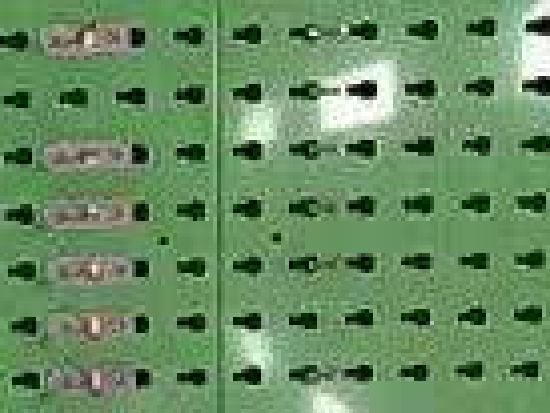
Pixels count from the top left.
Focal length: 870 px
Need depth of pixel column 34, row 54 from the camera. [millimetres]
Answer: ~738mm
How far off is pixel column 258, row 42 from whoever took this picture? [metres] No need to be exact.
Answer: ~0.79m
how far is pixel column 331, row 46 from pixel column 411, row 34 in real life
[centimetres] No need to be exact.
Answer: ~7cm
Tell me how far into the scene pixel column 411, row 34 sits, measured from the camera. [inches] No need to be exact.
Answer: ~32in
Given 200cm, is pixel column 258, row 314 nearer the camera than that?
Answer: Yes
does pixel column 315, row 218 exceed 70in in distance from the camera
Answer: No
